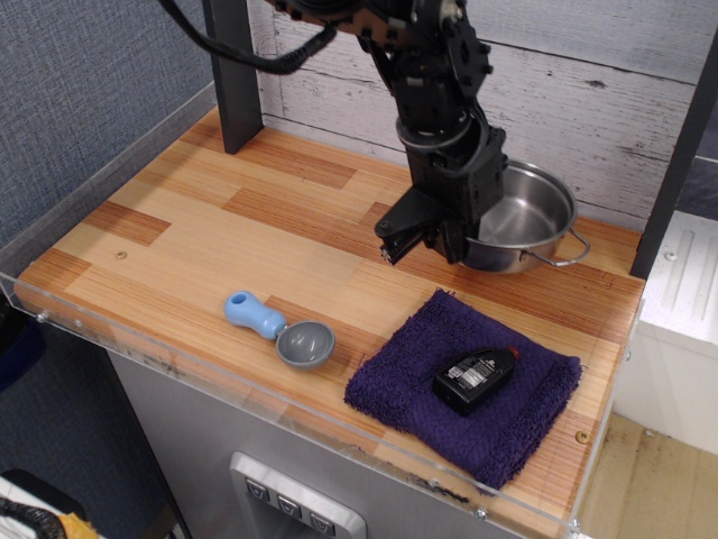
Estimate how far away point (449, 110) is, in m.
0.34
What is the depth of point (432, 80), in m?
0.33
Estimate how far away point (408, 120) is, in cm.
35.5
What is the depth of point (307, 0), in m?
0.24
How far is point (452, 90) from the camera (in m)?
0.34
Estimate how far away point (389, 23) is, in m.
0.27
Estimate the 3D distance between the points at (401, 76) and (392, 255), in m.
0.11
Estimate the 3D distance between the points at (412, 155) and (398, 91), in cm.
4.4
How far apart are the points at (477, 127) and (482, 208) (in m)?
0.05
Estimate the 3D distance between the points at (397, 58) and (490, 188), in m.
0.08
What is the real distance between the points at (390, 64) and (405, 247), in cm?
10.5
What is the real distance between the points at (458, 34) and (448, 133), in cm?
5.5
